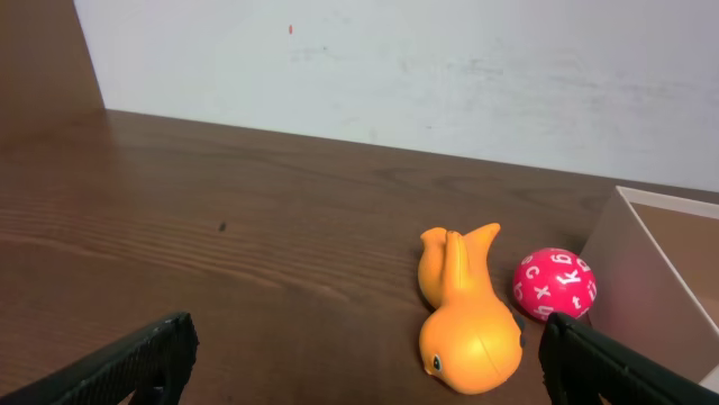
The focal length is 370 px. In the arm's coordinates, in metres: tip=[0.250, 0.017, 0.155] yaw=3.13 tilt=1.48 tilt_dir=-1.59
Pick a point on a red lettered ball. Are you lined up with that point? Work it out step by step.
Red lettered ball: pixel (553, 282)
Where the gripper would land if it went straight down: below the image
Offset right in the image ≈ 0.172 m
Offset up in the image ≈ 0.161 m
Image right, in the arm's axes = (cos(yaw), sin(yaw)) = (cos(3.13), sin(3.13)) = (-1.000, 0.012)
Image up, in the arm's axes = (-sin(yaw), cos(yaw)) = (-0.012, -1.000)
Move = offset right * image right + offset up * image up = 0.172 * (-1.000, 0.012) + 0.161 * (-0.012, -1.000) = (-0.174, -0.159) m
Goal = tip + move = (0.250, 0.017) + (-0.174, -0.159) = (0.076, -0.142) m
Distance to move = sqrt((-0.174)^2 + (-0.159)^2) = 0.236 m
Lined up (within 0.02 m)? 0.236 >= 0.02, so no
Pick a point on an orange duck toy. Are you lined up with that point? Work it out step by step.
Orange duck toy: pixel (463, 309)
Where the gripper would land if it went straight down: below the image
Offset right in the image ≈ 0.082 m
Offset up in the image ≈ 0.113 m
Image right, in the arm's axes = (cos(yaw), sin(yaw)) = (cos(3.13), sin(3.13)) = (-1.000, 0.012)
Image up, in the arm's axes = (-sin(yaw), cos(yaw)) = (-0.012, -1.000)
Move = offset right * image right + offset up * image up = 0.082 * (-1.000, 0.012) + 0.113 * (-0.012, -1.000) = (-0.083, -0.112) m
Goal = tip + move = (0.250, 0.017) + (-0.083, -0.112) = (0.167, -0.095) m
Distance to move = sqrt((-0.083)^2 + (-0.112)^2) = 0.139 m
Lined up (within 0.02 m)? 0.139 >= 0.02, so no
